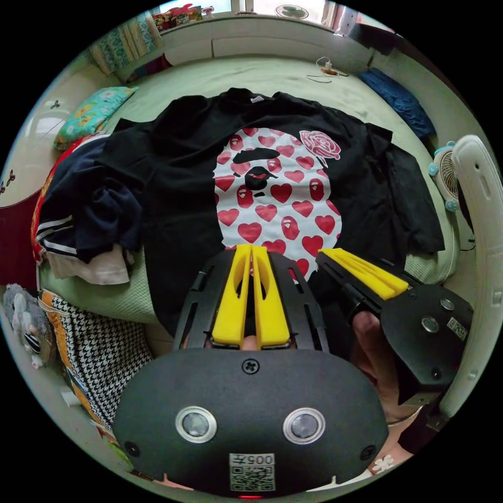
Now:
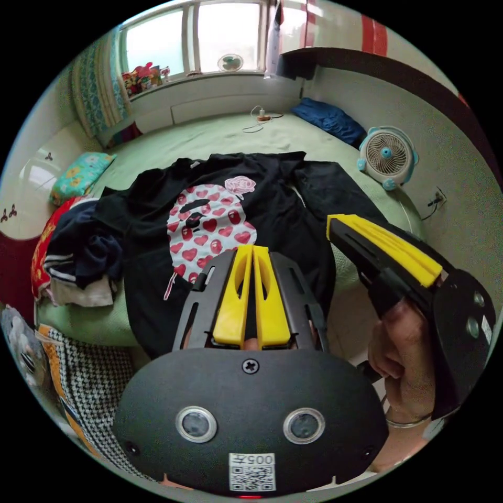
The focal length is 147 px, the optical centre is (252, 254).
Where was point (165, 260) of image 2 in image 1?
[210, 233]
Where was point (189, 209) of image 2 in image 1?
[249, 160]
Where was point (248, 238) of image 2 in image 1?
[332, 227]
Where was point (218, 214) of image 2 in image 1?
[294, 179]
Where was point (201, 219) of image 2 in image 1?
[269, 181]
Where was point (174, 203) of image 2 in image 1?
[223, 146]
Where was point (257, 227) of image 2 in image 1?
[342, 214]
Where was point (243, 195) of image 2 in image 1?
[327, 160]
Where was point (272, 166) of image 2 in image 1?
[358, 134]
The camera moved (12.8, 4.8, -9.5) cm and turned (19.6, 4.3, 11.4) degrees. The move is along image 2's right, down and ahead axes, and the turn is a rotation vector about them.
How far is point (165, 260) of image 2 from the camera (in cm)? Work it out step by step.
In image 1: (210, 233)
Lens distortion: too large to triangulate
Depth by eye ≈ 32.6 cm
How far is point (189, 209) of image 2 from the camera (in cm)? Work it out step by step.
In image 1: (249, 160)
Lens distortion: too large to triangulate
Depth by eye ≈ 39.6 cm
